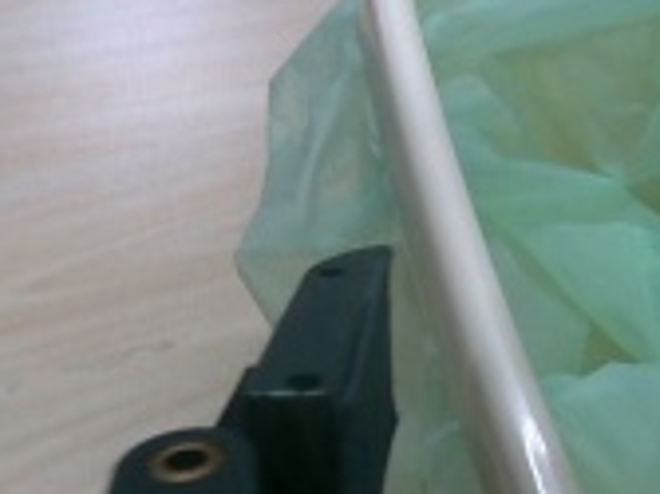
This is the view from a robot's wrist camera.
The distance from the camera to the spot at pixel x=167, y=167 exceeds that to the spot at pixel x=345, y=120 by 177 mm.
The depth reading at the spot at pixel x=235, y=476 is 67 mm.
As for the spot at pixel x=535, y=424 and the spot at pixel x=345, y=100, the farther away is the spot at pixel x=345, y=100.
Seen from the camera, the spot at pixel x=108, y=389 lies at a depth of 287 mm.
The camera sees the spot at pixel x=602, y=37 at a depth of 191 mm.
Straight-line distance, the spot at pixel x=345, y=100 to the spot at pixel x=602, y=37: 67 mm.
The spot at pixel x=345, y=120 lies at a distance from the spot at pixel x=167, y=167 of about 188 mm.
